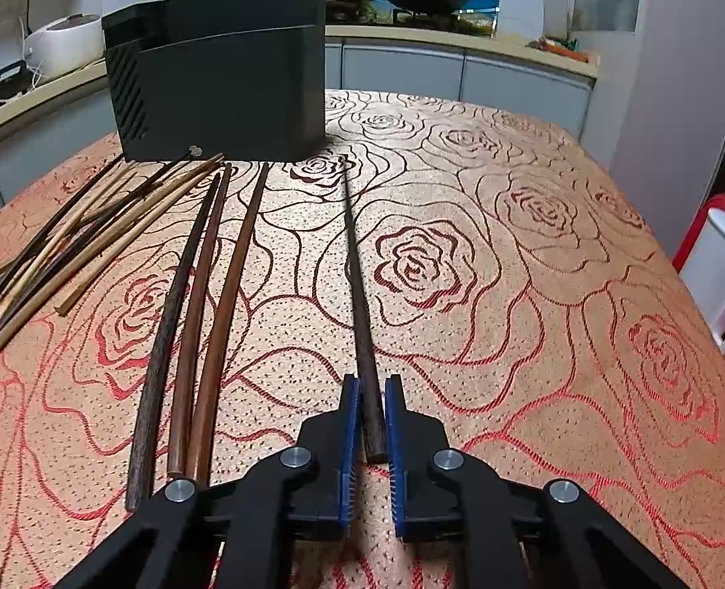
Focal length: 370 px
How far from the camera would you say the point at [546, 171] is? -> 30.7cm
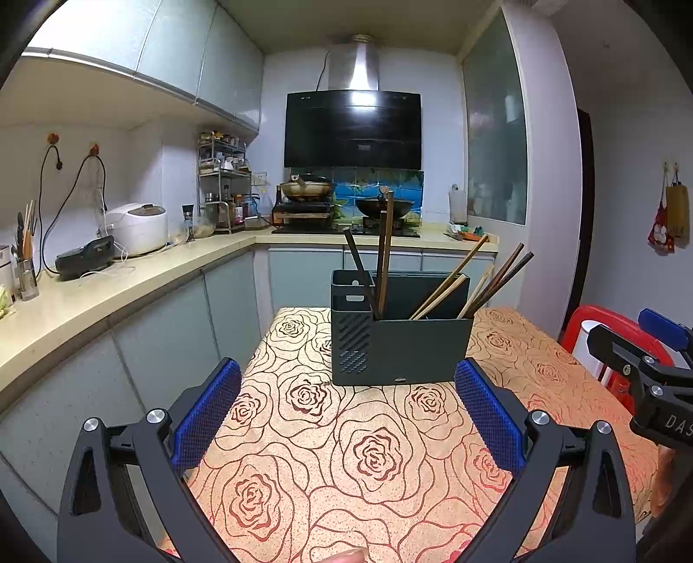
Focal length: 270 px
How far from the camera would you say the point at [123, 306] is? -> 45.8cm
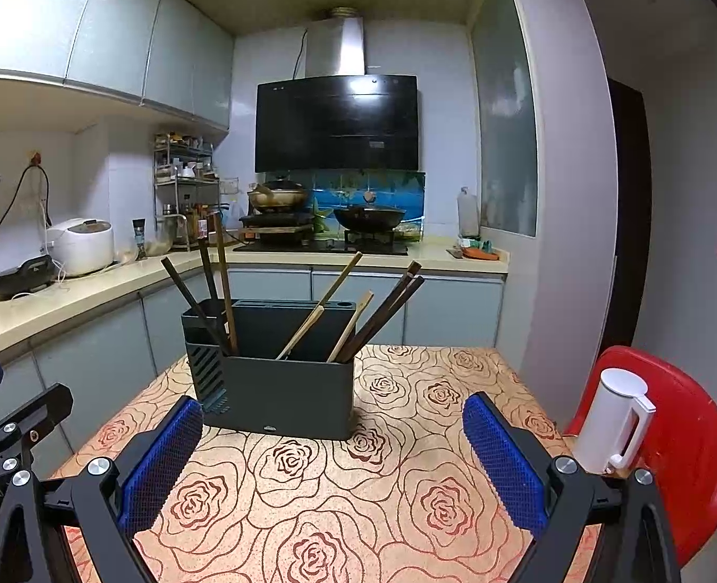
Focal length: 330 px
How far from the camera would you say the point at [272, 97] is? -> 146.3cm
